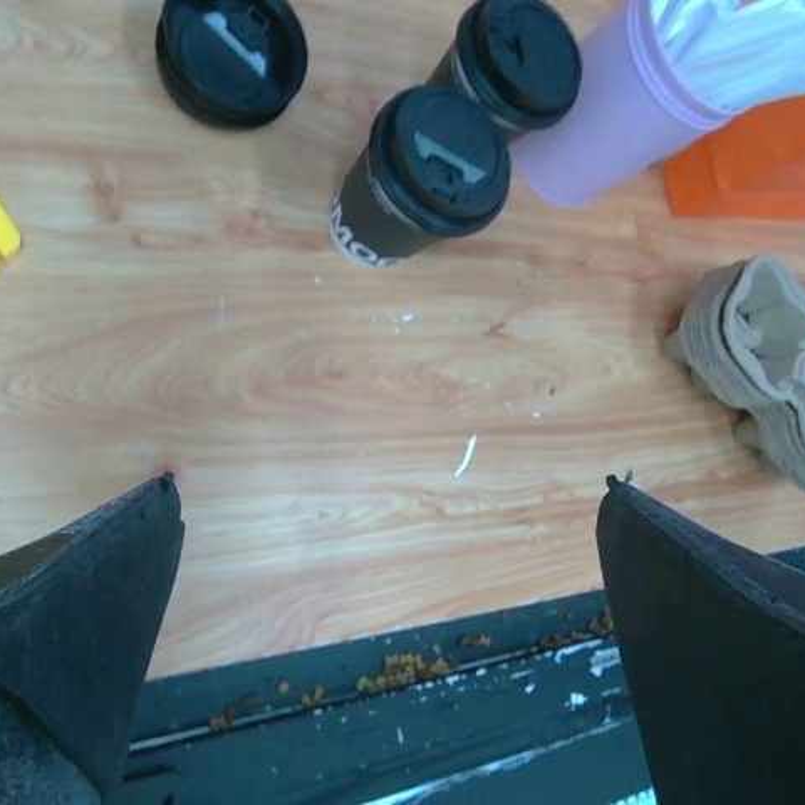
The left/right displacement of the loose black lid at 230,59 relative to the tool tip is 103 millimeters to the left.
The distance between the lens and the loose black lid at 230,59 is 453 millimeters.
